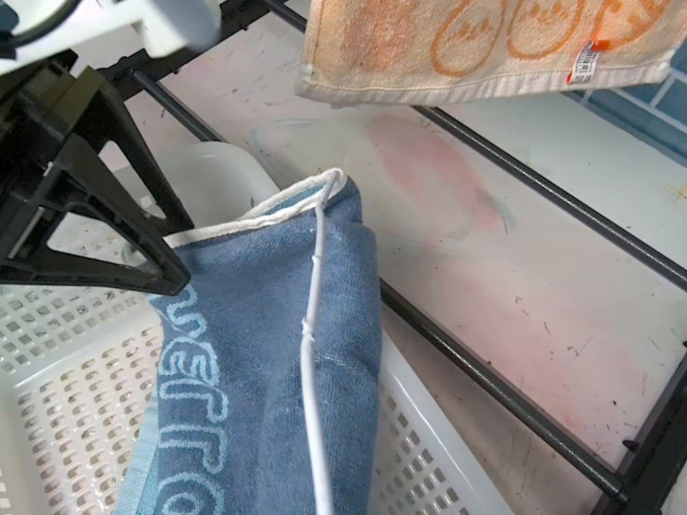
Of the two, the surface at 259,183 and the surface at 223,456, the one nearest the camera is the surface at 223,456.
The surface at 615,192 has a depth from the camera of forty-seven centimetres.
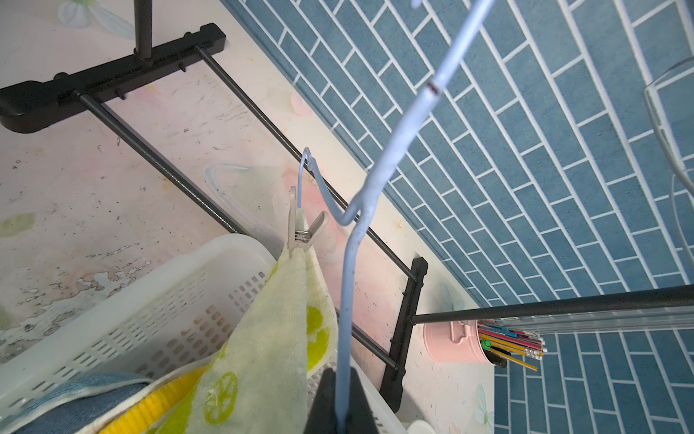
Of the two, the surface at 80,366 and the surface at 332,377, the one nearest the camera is the surface at 332,377.
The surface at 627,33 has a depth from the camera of thirty-five centimetres.
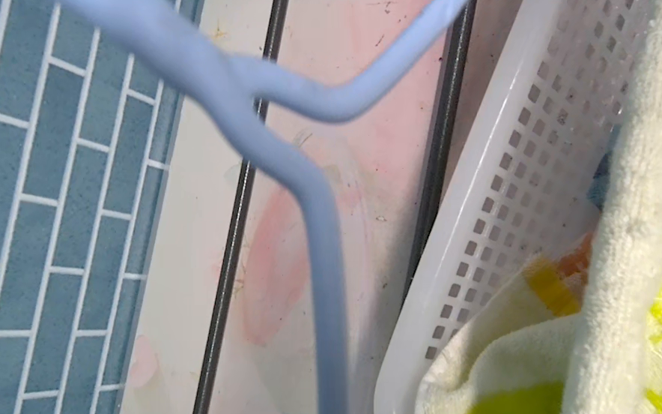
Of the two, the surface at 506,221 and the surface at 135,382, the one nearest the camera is the surface at 506,221.
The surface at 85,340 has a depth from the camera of fifty-two centimetres.
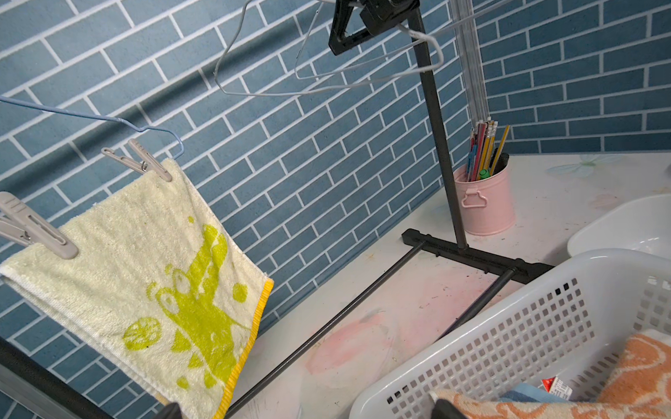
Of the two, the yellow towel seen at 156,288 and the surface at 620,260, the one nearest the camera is the yellow towel seen at 156,288.
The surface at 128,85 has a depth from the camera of forty-six centimetres.
